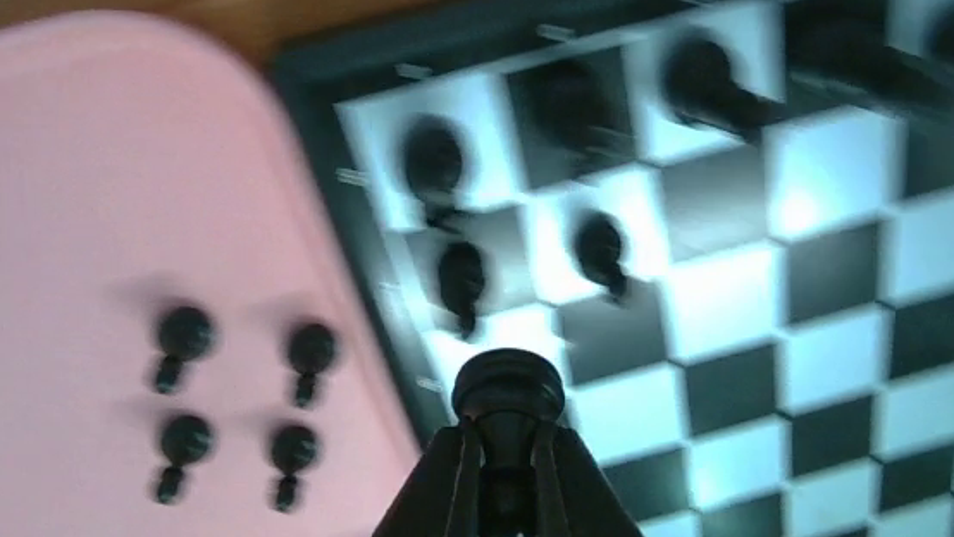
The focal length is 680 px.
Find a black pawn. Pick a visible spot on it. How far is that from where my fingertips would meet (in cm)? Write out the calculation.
Where the fingertips would meet: pixel (508, 466), depth ~ 9.5 cm
Black pawn: pixel (186, 439), depth ~ 18.8 cm
Ahead = object depth - fingertip depth = 18.8 - 9.5 = 9.3 cm
Right of the fingertips ~ -9.0 cm
Down from the fingertips ~ 2.6 cm
Distance = sqrt(ahead**2 + right**2 + down**2) = sqrt(9.3**2 + (-9.0)**2 + 2.6**2) = 13.2 cm
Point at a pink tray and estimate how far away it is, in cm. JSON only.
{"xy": [133, 178], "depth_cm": 16.0}
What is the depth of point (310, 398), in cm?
16.9
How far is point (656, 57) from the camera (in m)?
0.150
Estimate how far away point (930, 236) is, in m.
0.183
